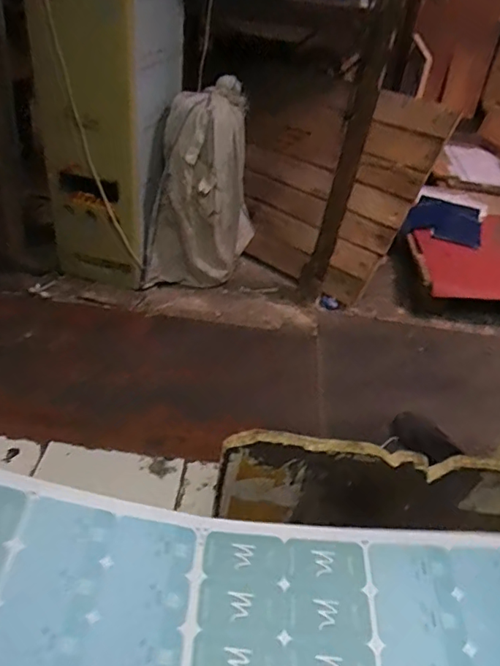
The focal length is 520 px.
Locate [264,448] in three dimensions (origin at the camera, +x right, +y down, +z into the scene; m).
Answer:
(0.018, 0.142, 0.644)

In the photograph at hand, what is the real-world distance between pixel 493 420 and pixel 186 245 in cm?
99.7

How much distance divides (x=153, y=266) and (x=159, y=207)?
0.201m

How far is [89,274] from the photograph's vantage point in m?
1.680

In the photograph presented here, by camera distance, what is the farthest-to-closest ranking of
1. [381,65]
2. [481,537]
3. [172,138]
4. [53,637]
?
1. [172,138]
2. [381,65]
3. [481,537]
4. [53,637]

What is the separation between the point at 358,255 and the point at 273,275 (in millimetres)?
401

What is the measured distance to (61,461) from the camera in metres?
1.118

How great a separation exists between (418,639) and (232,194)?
4.052ft

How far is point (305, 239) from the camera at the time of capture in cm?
199.9

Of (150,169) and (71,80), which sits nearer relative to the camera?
(71,80)

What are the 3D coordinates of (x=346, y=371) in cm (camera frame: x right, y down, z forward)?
(26.9, 10.6, 144.4)

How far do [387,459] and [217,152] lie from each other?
1.042 metres

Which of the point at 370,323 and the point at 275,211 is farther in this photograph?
the point at 275,211

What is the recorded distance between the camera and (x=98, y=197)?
1505 millimetres

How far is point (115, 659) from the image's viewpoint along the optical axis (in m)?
0.510

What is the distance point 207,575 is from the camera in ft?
1.946

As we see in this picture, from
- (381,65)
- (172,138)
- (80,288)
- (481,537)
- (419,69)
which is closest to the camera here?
(481,537)

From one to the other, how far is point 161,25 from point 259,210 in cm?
80.5

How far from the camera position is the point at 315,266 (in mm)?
1604

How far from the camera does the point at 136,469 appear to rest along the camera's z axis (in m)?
1.131

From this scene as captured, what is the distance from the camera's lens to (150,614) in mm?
549

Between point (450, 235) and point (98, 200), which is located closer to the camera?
point (98, 200)

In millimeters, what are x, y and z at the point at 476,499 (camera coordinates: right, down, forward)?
(293, 215, 674)
